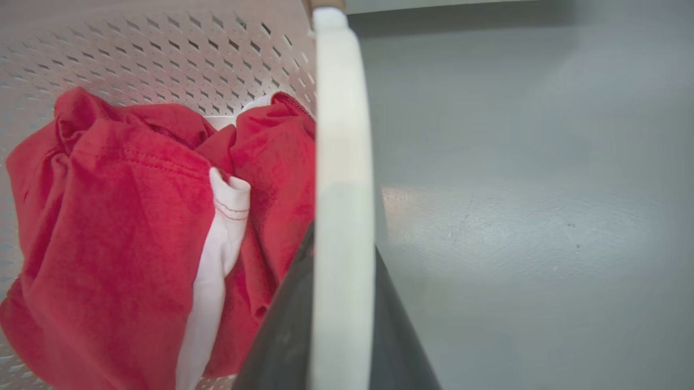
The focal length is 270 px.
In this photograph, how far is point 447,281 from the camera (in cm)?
19.2

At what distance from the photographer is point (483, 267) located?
0.618ft

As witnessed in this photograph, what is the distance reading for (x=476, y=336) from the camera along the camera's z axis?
186 millimetres

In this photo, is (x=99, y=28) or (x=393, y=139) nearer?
(x=99, y=28)

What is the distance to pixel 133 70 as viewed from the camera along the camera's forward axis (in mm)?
158

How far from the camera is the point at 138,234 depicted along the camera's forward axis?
12.1cm

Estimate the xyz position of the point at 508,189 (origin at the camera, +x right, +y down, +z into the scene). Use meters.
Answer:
(0.114, -0.020, 0.187)

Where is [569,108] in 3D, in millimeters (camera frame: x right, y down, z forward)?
(155, -76, 181)

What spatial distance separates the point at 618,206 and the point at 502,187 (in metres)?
0.074

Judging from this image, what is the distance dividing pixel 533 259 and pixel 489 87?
0.414 ft

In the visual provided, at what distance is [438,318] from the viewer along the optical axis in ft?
0.629

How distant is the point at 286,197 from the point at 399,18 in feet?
0.578

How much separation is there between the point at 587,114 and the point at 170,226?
0.869 ft

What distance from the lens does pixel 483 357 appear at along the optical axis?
0.604 feet

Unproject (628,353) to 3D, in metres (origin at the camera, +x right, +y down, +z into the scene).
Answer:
(0.185, 0.089, 0.166)

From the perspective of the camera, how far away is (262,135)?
13.0 centimetres

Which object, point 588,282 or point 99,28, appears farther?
point 588,282

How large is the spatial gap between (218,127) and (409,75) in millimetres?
146

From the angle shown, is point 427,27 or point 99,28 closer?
point 99,28

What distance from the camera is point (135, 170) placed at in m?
0.121

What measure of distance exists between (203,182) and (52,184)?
0.290 feet
